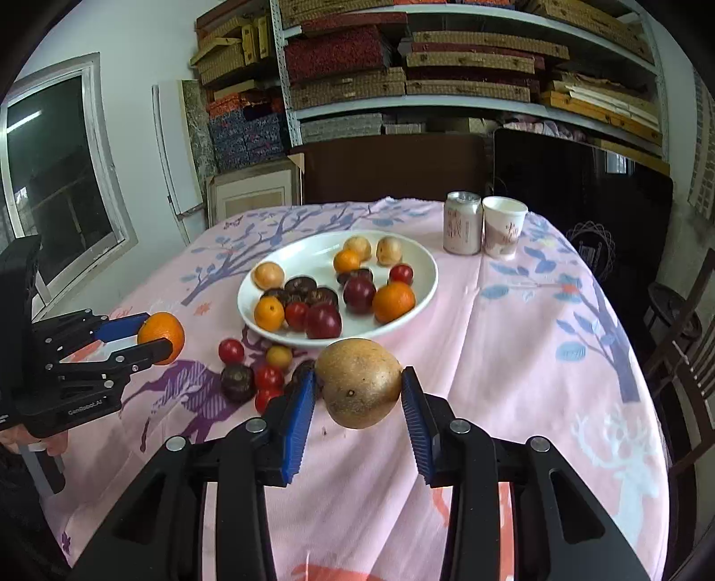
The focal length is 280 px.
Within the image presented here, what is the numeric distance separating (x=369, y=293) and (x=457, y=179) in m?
0.98

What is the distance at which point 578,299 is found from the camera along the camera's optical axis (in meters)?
0.27

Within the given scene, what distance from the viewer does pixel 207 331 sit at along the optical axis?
33.4 cm

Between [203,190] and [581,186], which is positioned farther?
[203,190]

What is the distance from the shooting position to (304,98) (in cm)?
99.9

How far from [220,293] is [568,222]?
4.031 feet

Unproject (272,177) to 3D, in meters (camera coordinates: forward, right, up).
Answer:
(1.221, -0.430, 0.635)

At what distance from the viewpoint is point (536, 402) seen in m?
0.19

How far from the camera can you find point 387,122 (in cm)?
107.3

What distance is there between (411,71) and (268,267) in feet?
3.63

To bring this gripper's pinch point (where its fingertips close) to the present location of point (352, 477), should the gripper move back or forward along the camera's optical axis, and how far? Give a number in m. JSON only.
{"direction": "forward", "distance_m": 0.048}

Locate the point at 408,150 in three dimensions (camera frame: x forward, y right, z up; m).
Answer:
(1.033, 0.209, 0.657)

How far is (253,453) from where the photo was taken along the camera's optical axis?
0.06 meters

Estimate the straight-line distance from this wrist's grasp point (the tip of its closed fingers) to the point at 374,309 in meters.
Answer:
0.17

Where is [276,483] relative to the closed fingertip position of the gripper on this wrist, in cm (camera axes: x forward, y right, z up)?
(-6.9, -2.3, -1.1)

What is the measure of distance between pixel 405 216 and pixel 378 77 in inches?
32.76

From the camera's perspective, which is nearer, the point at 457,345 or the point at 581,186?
the point at 457,345

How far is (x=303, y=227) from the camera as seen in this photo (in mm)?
583

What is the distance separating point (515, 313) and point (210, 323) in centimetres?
39.6

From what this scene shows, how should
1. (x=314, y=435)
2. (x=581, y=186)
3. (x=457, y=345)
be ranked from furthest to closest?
1. (x=581, y=186)
2. (x=457, y=345)
3. (x=314, y=435)

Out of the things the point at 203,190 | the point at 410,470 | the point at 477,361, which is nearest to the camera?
the point at 410,470

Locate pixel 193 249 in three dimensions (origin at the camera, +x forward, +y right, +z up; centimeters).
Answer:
(57.6, -40.3, 13.4)

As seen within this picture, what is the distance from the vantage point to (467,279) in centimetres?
36.0

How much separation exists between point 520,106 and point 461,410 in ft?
4.01

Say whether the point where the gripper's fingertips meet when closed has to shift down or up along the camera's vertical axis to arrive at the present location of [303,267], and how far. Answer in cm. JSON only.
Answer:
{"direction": "up", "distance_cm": 9.5}

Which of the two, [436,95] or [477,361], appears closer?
[477,361]

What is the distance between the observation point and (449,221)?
0.40 m
